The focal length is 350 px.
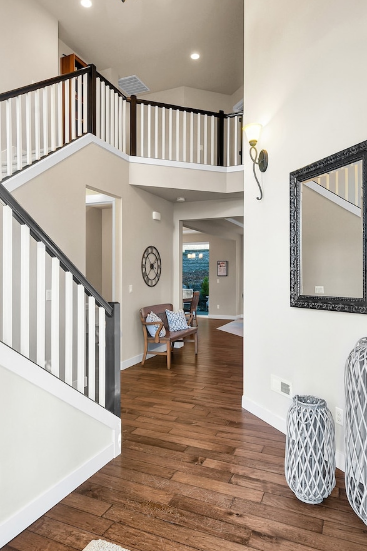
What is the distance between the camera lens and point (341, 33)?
7.61 ft

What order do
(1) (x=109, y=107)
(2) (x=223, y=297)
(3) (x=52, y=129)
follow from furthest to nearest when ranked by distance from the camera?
(2) (x=223, y=297)
(1) (x=109, y=107)
(3) (x=52, y=129)

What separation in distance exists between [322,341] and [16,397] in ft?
6.42

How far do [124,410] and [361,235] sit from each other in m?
2.56

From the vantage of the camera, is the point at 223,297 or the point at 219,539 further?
the point at 223,297

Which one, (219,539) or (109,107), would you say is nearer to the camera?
(219,539)

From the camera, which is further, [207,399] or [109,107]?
[109,107]

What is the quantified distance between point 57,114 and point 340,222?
3.27 meters

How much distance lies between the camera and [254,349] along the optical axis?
333 centimetres

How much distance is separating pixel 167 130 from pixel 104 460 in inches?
240

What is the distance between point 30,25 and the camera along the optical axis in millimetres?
4649

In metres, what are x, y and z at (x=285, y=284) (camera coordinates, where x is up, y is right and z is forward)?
(-0.08, 0.83, 2.89)

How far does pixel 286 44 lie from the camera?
287 centimetres

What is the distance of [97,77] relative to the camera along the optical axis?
14.3 feet

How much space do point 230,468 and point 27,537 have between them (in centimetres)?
125

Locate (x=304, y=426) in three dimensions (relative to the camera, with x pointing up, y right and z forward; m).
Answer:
(-0.87, 0.70, 2.03)

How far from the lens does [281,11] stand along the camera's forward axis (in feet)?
9.63

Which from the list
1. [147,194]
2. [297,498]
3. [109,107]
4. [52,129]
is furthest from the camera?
[147,194]

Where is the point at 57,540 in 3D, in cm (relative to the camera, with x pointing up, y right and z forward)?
(-129, -61, 171)

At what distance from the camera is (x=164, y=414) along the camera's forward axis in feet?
10.8

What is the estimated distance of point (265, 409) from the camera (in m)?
3.13

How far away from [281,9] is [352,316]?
8.44 feet

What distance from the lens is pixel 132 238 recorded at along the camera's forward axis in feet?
17.2
